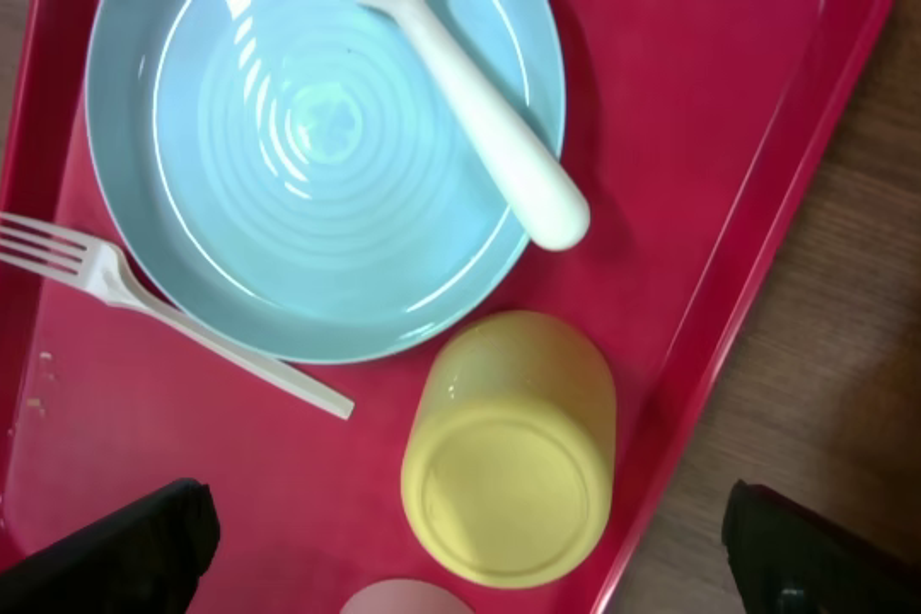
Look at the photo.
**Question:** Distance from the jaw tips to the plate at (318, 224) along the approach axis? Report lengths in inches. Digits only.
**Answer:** 5.8

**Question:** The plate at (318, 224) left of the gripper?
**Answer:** yes

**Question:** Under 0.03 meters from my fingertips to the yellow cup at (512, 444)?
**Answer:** no

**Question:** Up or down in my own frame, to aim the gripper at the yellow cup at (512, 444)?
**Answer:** down

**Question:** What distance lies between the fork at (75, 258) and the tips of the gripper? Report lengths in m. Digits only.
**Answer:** 0.241

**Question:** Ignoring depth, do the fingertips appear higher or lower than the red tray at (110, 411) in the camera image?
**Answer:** lower

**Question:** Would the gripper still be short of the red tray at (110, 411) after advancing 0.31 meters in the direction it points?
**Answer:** no

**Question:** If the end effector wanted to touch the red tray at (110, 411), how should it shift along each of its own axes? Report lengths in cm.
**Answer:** left 17.1; down 8.2; forward 14.2

